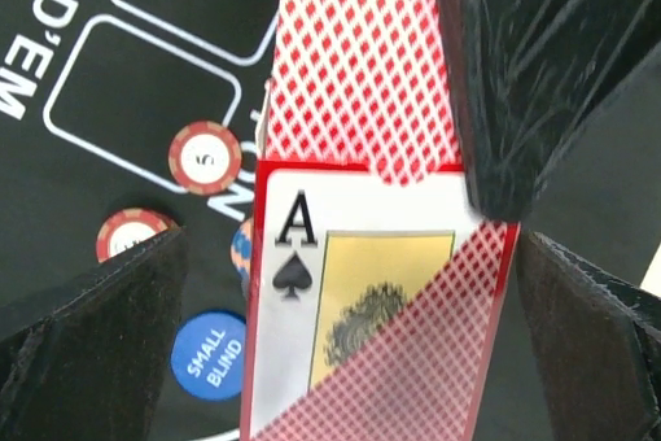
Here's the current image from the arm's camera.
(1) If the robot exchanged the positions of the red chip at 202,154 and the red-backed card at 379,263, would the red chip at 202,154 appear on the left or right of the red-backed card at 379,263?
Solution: right
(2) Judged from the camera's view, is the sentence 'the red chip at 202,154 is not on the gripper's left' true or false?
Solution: false
